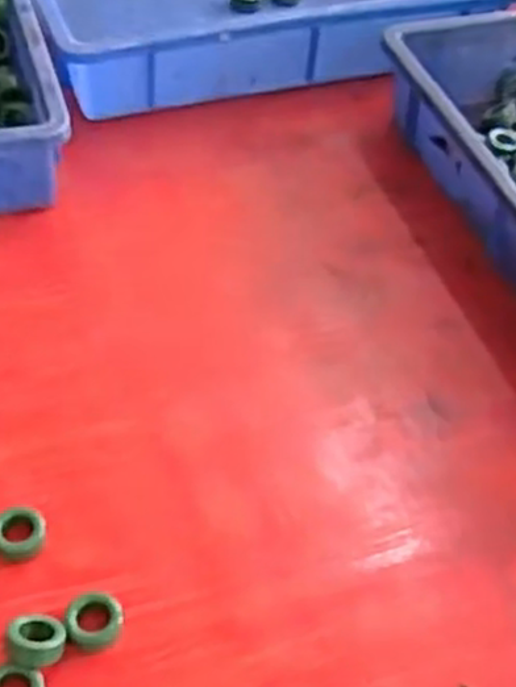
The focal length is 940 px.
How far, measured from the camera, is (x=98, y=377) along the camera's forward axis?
627 millimetres

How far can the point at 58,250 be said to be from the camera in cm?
70.5

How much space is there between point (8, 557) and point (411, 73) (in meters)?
0.491

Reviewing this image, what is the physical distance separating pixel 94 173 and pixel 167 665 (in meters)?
0.427

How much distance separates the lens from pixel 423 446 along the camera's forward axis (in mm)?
601

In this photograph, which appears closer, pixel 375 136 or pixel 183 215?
pixel 183 215

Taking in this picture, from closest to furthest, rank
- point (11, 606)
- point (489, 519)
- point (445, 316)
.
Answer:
point (11, 606) → point (489, 519) → point (445, 316)

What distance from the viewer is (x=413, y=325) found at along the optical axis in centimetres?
66.9

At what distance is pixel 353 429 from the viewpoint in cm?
60.8

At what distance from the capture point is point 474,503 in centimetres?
57.7

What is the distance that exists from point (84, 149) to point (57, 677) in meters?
0.463

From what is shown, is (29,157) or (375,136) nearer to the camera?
(29,157)

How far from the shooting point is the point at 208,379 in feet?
2.068

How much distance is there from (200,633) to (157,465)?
0.117 meters

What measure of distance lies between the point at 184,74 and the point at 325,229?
18.9 cm

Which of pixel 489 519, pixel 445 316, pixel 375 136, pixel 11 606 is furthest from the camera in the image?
pixel 375 136

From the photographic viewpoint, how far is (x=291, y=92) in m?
0.860

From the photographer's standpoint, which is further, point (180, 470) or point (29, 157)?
point (29, 157)

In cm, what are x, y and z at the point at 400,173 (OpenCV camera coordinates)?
(11.9, -14.0, 79.1)

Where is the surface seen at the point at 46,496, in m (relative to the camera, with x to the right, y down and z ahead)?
(-0.127, 0.093, 0.562)

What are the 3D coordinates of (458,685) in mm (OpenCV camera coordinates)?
(109, 185, 493)

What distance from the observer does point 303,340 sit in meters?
0.658

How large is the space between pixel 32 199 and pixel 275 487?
0.310 metres
